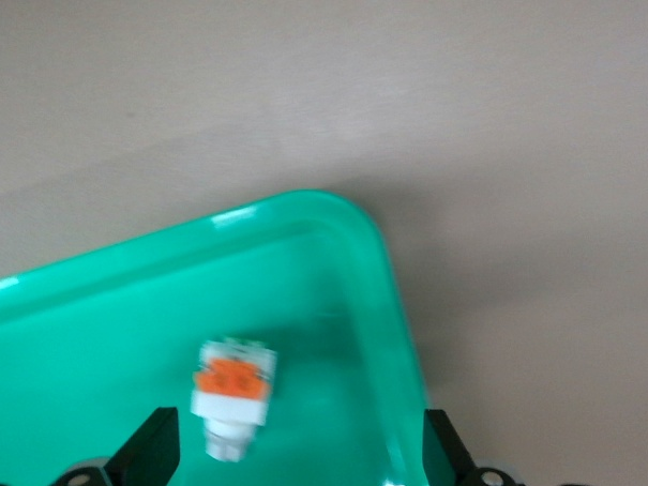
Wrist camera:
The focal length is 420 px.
[request] Teleop check: in the wrist view, should I jog up or down to line up with the green tray @ (93,336), and how far?
[reply] 1.3 cm up
[request] how far till the fingertips are even with the green tray @ (93,336)
[reply] 7.1 cm
[request] Find the left/right offset of the green tray @ (93,336) relative to the tips of the gripper.
[reply] 12.3 cm left
